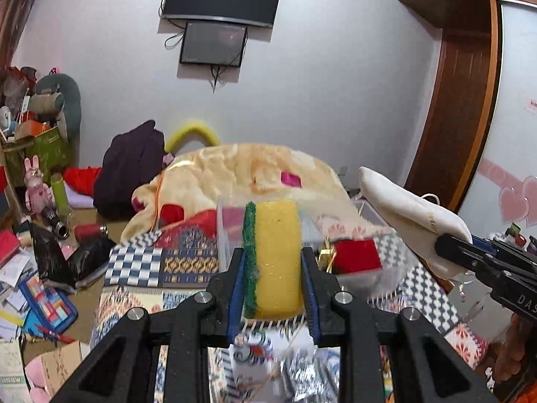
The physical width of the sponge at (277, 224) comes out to 0.028m.
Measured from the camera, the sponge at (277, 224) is 0.123m away.
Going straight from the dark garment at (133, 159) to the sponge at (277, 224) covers 0.791m.
